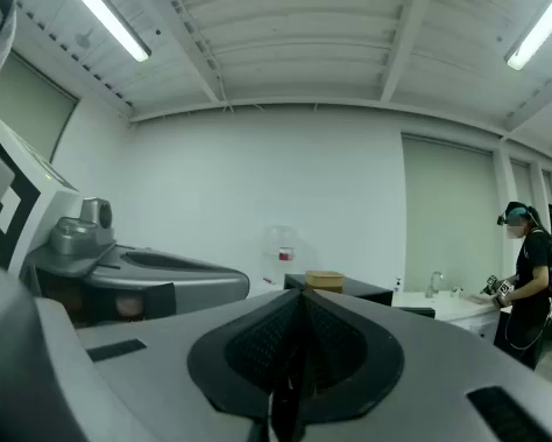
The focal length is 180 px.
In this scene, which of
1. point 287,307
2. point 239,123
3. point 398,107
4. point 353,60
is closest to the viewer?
point 287,307

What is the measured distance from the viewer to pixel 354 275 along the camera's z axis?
4.624ft

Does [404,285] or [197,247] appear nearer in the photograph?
[404,285]

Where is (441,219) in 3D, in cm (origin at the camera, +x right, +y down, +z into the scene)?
(169.8, 3.1, 134.1)

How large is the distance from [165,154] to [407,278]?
124.72 inches

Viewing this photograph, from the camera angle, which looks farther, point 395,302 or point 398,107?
point 398,107

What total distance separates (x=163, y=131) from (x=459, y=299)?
4.01 m

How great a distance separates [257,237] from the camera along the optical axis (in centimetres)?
166.6

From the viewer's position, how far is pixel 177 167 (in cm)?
203.5

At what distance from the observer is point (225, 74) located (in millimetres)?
1543

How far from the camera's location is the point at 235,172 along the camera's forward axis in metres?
1.80

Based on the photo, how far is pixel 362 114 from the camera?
151.6 centimetres

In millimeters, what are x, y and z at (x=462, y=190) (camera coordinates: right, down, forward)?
(2071, -291, 1287)

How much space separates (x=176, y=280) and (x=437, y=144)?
249.6 cm

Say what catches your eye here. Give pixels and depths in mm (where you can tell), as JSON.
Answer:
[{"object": "tan container", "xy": [325, 281], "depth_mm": 686}, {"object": "water dispenser", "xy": [281, 248]}]

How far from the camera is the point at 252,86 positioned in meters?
1.70

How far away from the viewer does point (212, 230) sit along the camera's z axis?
1.80 m

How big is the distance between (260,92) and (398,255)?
7.157 feet
